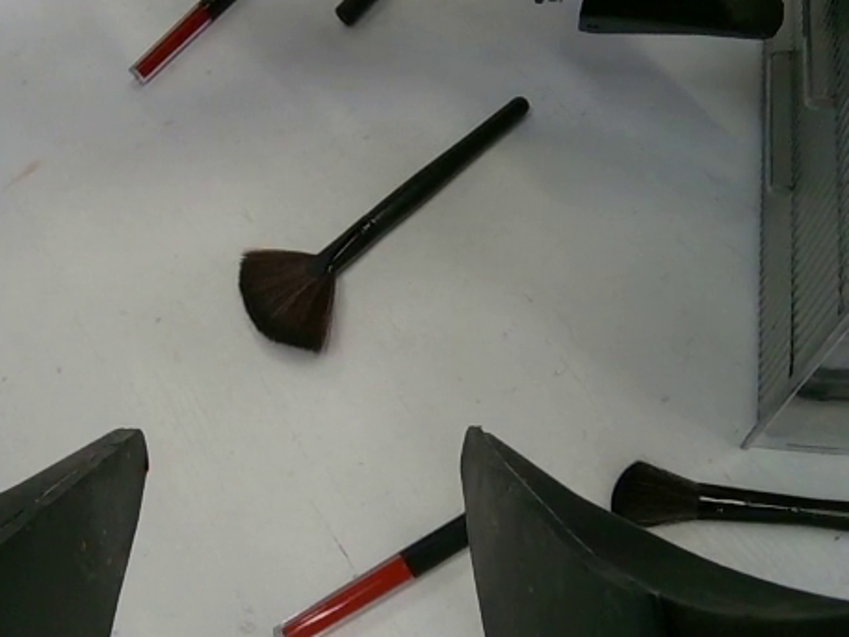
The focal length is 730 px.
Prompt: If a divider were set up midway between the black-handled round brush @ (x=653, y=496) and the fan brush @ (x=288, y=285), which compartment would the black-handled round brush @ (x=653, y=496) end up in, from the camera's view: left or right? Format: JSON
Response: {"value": "right"}

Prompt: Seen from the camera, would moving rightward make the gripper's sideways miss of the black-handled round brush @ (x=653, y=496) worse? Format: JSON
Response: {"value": "no"}

